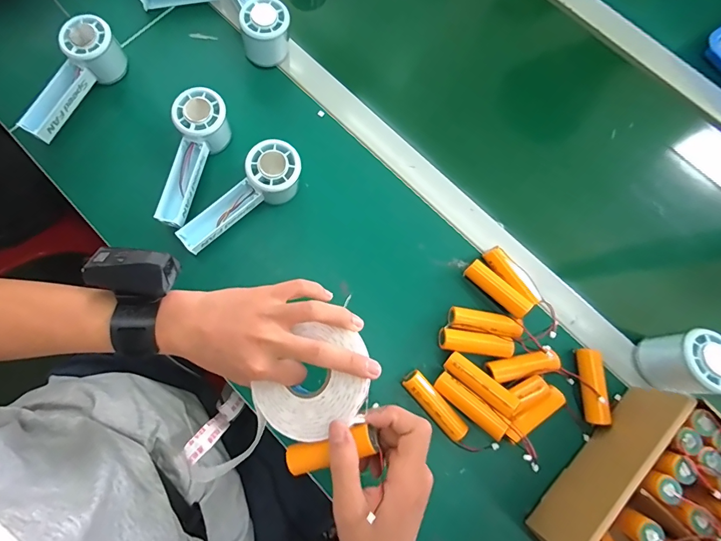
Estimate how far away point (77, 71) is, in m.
0.443
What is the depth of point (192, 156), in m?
0.418
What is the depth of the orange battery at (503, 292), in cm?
42.7
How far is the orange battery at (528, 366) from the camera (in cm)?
40.8
